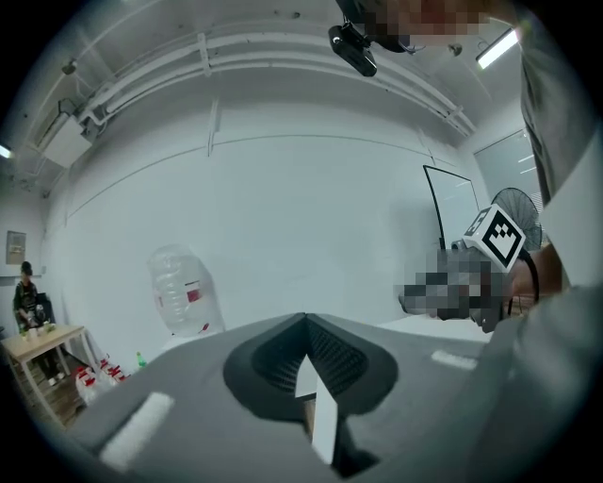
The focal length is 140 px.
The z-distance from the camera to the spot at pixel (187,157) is 82.2 cm.
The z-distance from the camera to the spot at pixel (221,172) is 86.5 cm.
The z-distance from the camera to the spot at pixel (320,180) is 98.5 cm.
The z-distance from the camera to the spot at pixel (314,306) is 89.6 cm.
